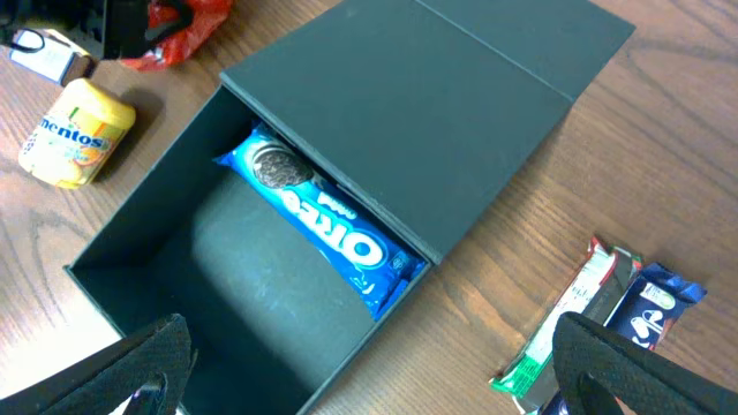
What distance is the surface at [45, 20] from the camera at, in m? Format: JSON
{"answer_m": 0.25}
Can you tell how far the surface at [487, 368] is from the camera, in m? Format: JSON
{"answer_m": 0.28}
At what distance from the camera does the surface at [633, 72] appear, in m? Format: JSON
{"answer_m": 0.29}
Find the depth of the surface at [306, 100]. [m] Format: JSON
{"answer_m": 0.26}
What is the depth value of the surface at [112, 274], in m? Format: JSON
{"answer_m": 0.30}
